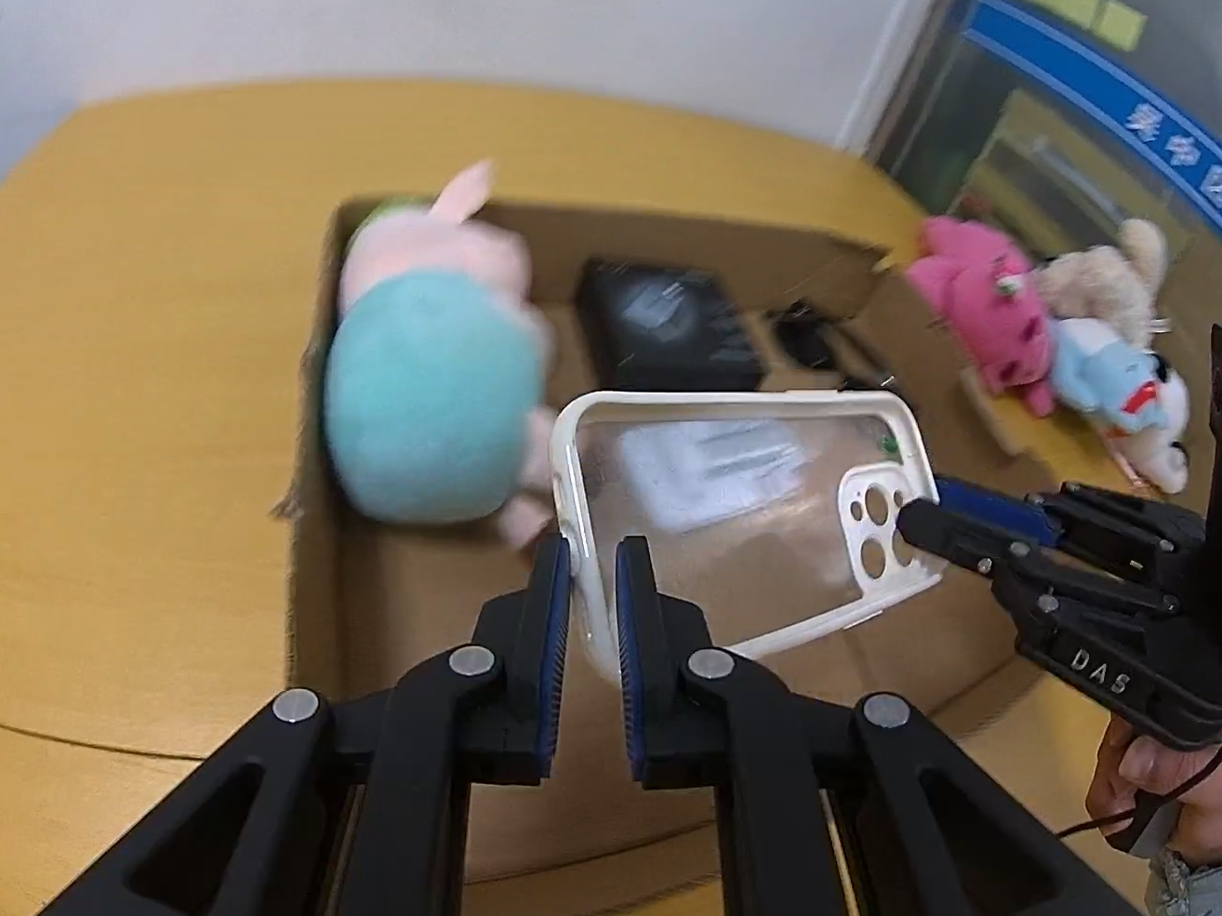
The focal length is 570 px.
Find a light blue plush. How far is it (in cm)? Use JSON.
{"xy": [432, 385], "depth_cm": 20.7}
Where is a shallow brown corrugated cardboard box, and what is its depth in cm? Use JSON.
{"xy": [577, 846], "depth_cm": 17.8}
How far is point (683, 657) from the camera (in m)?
0.082
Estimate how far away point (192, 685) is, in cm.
17.9
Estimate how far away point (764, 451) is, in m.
0.182
